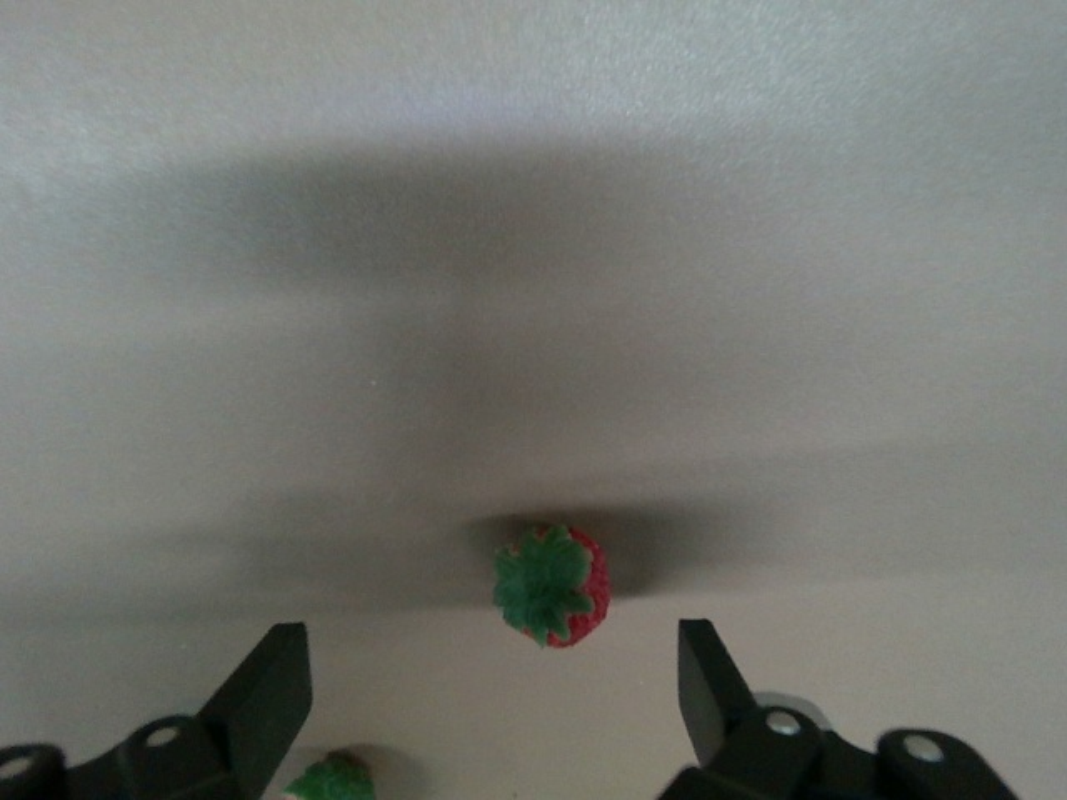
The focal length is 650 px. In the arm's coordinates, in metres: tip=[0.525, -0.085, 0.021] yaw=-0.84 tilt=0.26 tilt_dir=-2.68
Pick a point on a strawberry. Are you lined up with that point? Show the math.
Strawberry: pixel (554, 590)
Where the gripper would land: (501, 600)
Error right in the image ~ 0.015 m
Error up in the image ~ 0.004 m
Image right, in the arm's axes = (cos(yaw), sin(yaw)) = (cos(-0.84), sin(-0.84)) = (0.667, -0.745)
Image up, in the arm's axes = (-sin(yaw), cos(yaw)) = (0.745, 0.667)
Move = error right * image right + error up * image up = 0.015 * (0.667, -0.745) + 0.004 * (0.745, 0.667) = (0.013, -0.009) m
New position = tip + move = (0.525, -0.085) + (0.013, -0.009) = (0.538, -0.094) m
Distance to move = sqrt(0.013**2 + (-0.009)**2) = 0.016 m
Lined up (within 0.02 m)? 0.016 < 0.02, so yes
